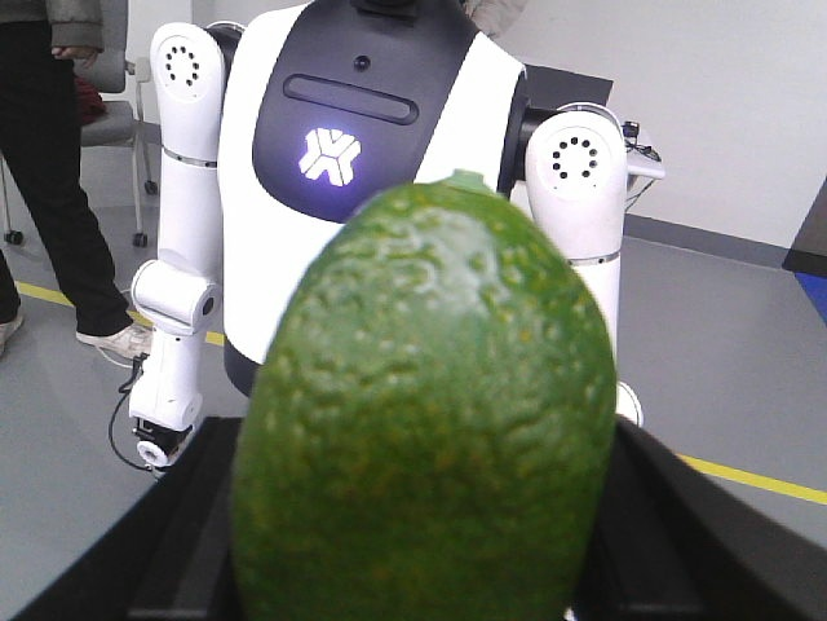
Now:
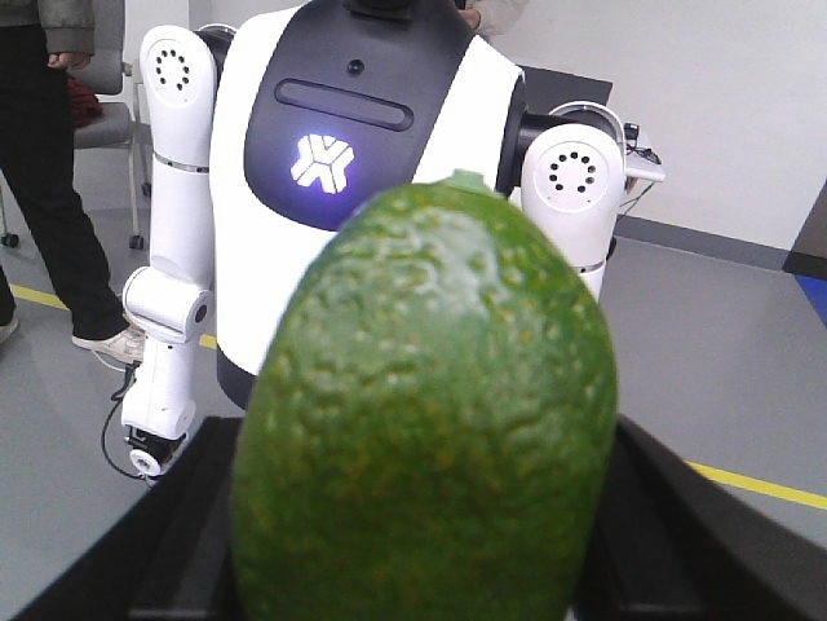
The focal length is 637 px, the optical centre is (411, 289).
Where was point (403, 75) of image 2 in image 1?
[408, 71]
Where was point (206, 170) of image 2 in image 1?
[214, 164]
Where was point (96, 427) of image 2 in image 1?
[102, 420]
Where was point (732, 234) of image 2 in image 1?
[731, 232]
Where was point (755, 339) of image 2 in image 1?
[754, 336]
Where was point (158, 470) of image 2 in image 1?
[165, 461]
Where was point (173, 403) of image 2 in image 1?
[181, 394]
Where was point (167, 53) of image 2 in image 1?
[177, 50]
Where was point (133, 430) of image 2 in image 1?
[141, 421]
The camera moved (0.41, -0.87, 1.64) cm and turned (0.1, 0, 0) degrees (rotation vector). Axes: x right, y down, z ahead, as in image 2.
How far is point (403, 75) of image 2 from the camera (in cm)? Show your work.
Same point in image 1: (408, 71)
Lens distortion: small
Without the rotation = (408, 71) rotated by (-0.1, 0, 0) degrees = (408, 72)
Disparity in x = 408 − 403 = 5 px, too small to triangulate
Estimated depth ≈ 58.8 cm
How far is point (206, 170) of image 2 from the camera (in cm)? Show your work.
Same point in image 1: (214, 164)
Lens distortion: small
Without the rotation = (214, 164) rotated by (-0.1, 0, 0) degrees = (214, 165)
Disparity in x = 214 − 206 = 8 px, too small to triangulate
Estimated depth ≈ 75.4 cm
